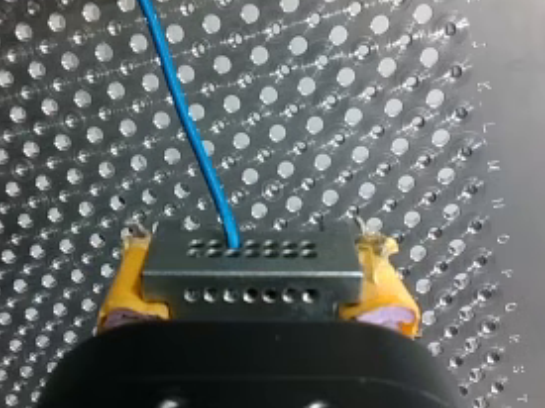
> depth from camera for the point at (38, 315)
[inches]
14.7
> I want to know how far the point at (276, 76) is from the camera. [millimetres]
307
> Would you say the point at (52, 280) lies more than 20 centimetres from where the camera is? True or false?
true
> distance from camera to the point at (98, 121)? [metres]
0.326
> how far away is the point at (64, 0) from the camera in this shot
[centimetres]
30.8
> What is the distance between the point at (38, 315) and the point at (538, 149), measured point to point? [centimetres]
30.6
